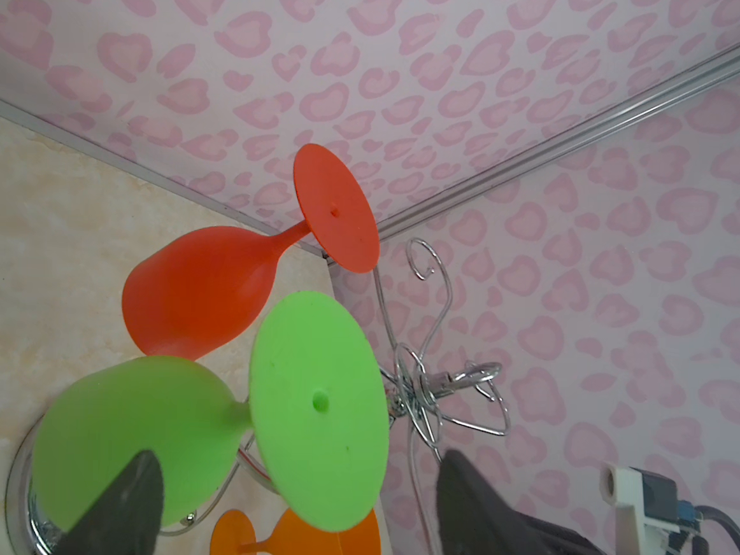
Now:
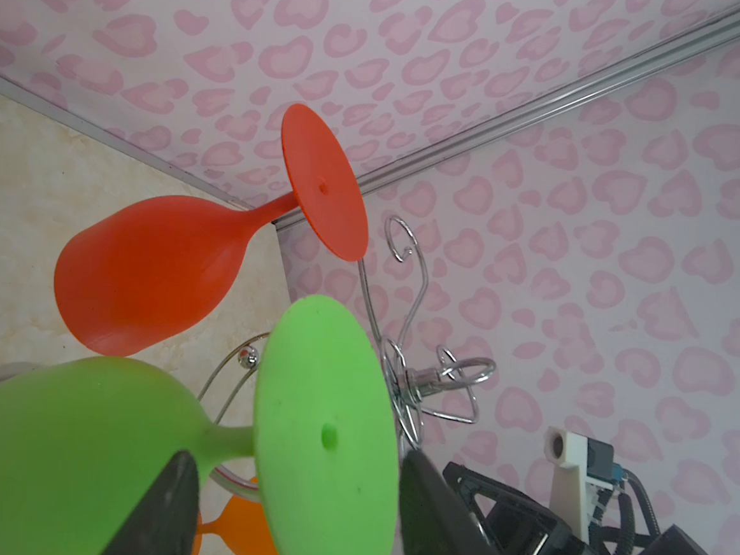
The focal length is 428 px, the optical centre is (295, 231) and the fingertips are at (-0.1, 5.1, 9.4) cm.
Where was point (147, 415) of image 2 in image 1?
[181, 399]
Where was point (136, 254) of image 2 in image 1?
[183, 275]
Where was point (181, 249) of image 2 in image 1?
[219, 270]
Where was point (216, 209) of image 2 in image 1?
[249, 235]
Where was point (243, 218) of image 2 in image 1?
[271, 242]
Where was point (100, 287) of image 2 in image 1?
[156, 305]
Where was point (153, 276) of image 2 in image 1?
[197, 293]
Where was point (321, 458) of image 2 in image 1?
[312, 418]
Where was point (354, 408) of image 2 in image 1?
[344, 383]
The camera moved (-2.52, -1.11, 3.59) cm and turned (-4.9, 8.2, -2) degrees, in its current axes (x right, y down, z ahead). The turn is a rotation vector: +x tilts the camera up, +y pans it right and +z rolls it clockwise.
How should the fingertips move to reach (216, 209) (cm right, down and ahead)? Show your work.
Same point in image 1: (249, 235)
Lens distortion: small
Without the rotation = (249, 235) rotated by (4.9, -8.2, 2) degrees = (186, 195)
Shift in x = 186 - 216 = -30 px
Pixels from centre = 186 - 295 = -109 px
Depth = (focal length * move right - pixels from centre * move ahead) / shift = (428 * (-2.52) - (-109) * 3.59) / (-30) = (-1078.56 - (-391.31)) / (-30) = -687.25 / (-30) = 22.9 cm
Right of the camera = (x - centre x) * depth / focal length = (216 - 295) * 22.9 / 428 = -4.2 cm
Down from the camera = (y - centre y) * depth / focal length = (209 - 231) * 22.9 / 428 = -1.2 cm
From the fingertips = (right, down, depth) - fingertips = (-4.2, -1.2, 22.9) - (-0.1, 5.1, 9.4) = (-4.1, -6.3, 13.5) cm
Between the fingers? no
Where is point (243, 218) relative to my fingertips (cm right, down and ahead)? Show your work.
Same point in image 1: (271, 242)
Lens distortion: small
Without the rotation = (271, 242) rotated by (4.9, -8.2, 2) degrees = (209, 203)
Shift in x = 209 - 243 = -34 px
Pixels from centre = 209 - 295 = -86 px
Depth = (focal length * move right - pixels from centre * move ahead) / shift = (428 * (-2.52) - (-86) * 3.59) / (-34) = (-1078.56 - (-308.74)) / (-34) = -769.82 / (-34) = 22.6 cm
Right of the camera = (x - centre x) * depth / focal length = (243 - 295) * 22.6 / 428 = -2.7 cm
Down from the camera = (y - centre y) * depth / focal length = (218 - 231) * 22.6 / 428 = -0.7 cm
From the fingertips = (right, down, depth) - fingertips = (-2.7, -0.7, 22.6) - (-0.1, 5.1, 9.4) = (-2.6, -5.8, 13.2) cm
Between the fingers? no
